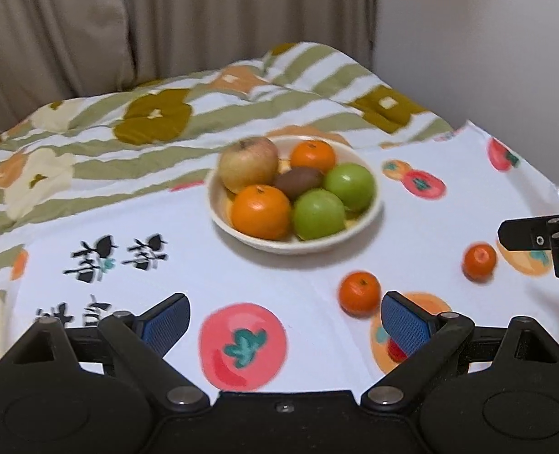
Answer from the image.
In this image, which is closer: the spot at pixel (77,81) or the spot at pixel (182,73)?

The spot at pixel (77,81).

What is the depth value of the spot at pixel (406,69)?

121.1 cm.

Tell me if the spot at pixel (186,346) is farther away than the spot at pixel (205,53).

Nope.

Compared with the spot at pixel (346,318), is the spot at pixel (180,232) farther from the camera?

Yep.

How far does the spot at pixel (186,346) sit from the spot at pixel (205,53)?

130.5 cm.

